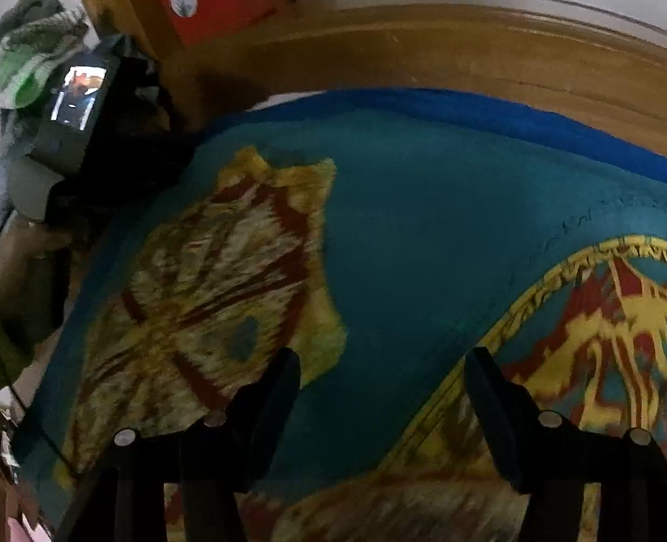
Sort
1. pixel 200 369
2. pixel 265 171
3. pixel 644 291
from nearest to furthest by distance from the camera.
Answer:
pixel 644 291, pixel 200 369, pixel 265 171

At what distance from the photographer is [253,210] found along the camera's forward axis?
0.19 meters

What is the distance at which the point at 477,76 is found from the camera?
0.18 metres

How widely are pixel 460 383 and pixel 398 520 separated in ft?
0.18

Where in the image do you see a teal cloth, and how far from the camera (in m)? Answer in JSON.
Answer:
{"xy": [426, 229], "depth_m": 0.146}

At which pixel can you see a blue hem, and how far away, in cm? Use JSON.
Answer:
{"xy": [480, 107], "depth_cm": 16.7}

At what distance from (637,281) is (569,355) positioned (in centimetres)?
5.3

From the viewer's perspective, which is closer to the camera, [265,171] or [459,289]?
[459,289]

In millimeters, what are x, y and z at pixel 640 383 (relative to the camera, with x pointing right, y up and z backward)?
(116, -45, -81)

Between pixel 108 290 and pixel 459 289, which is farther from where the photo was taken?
pixel 108 290

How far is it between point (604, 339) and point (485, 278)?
0.06 metres

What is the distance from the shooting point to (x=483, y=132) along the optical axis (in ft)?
0.53

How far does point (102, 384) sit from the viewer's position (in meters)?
0.16

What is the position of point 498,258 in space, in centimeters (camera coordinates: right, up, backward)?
(7.0, 0.5, -12.9)

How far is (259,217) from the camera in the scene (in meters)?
0.19

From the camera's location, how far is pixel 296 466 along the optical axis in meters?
0.11

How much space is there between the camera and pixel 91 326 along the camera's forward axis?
7.68 inches

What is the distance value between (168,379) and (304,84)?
0.24m

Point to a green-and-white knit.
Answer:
[31, 51]

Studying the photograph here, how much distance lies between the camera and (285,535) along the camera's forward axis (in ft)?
0.31
